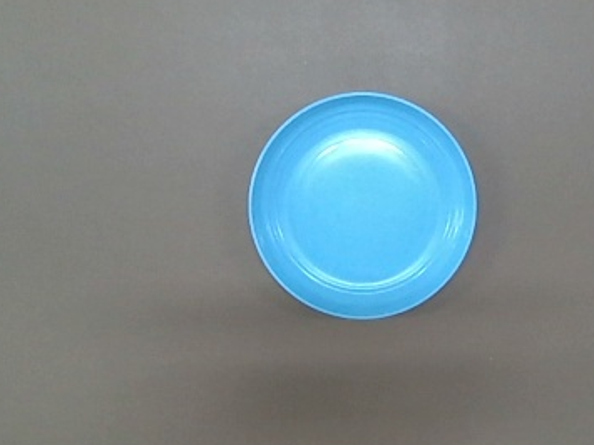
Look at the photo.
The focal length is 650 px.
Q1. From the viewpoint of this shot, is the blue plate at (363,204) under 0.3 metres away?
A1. No.

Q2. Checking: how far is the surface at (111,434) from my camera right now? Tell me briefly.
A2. 0.632 metres, roughly.

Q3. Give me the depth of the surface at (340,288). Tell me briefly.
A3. Somewhere near 0.583 metres.

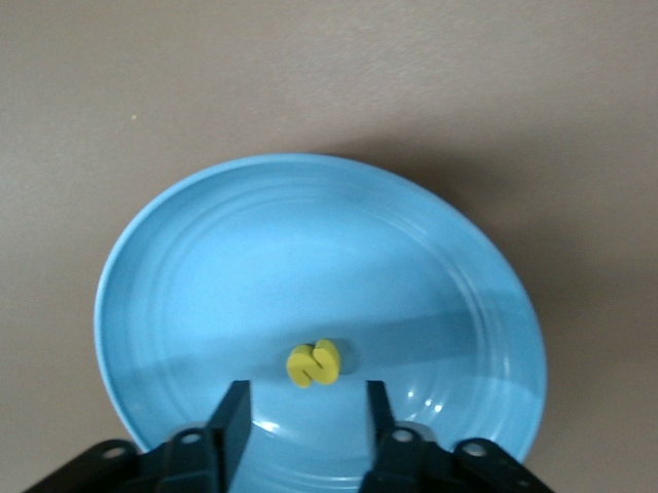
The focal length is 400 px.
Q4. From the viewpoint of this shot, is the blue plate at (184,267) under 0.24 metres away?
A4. Yes.

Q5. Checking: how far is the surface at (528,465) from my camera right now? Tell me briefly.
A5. 0.195 metres, roughly.

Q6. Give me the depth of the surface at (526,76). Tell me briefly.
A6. Somewhere near 0.142 metres.

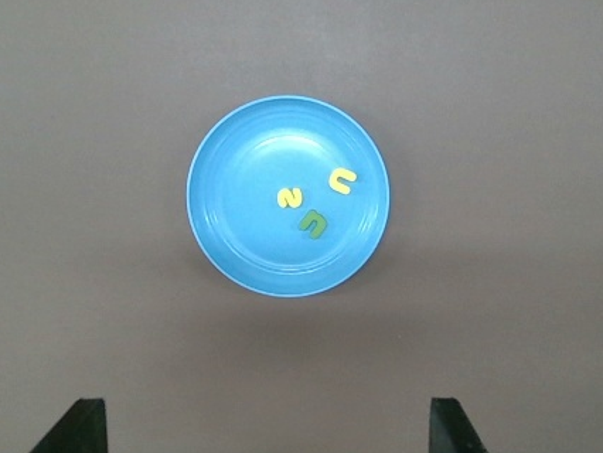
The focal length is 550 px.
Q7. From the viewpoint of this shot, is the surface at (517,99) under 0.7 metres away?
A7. Yes.

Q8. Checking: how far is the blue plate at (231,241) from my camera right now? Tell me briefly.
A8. 0.555 metres, roughly.

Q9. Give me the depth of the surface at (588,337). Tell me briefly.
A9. Somewhere near 0.572 metres.

